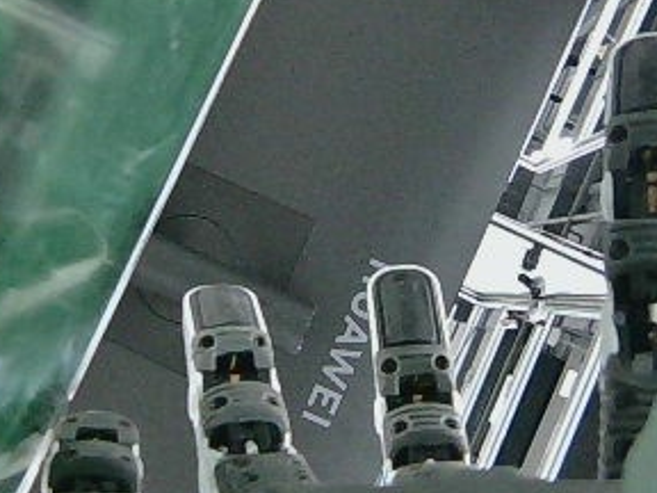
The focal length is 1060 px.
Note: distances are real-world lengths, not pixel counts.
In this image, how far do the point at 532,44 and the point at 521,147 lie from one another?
6.5 cm

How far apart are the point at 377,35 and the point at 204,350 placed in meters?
0.46

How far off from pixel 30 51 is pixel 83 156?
42mm

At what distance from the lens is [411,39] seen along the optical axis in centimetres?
66.4

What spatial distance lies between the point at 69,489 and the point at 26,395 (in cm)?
2.0

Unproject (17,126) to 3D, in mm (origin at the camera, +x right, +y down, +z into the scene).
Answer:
(-31, -12, 105)

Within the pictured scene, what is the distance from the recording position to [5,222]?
118 mm

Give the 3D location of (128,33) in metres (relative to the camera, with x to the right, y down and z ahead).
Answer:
(-0.025, -0.027, 0.131)

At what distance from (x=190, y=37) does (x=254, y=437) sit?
3.11 inches

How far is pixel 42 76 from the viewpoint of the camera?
0.10m

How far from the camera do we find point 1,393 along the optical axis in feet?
0.57

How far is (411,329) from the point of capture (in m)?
0.24

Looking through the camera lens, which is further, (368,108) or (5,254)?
(368,108)

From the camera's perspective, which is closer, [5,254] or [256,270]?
[5,254]

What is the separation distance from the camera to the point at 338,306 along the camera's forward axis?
65.9 centimetres

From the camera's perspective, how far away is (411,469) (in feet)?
0.71

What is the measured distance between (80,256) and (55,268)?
24 mm

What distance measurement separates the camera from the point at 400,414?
22.4 cm

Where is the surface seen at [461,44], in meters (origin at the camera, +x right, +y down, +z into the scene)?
(0.084, -0.128, 0.663)

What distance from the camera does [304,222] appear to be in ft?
2.17
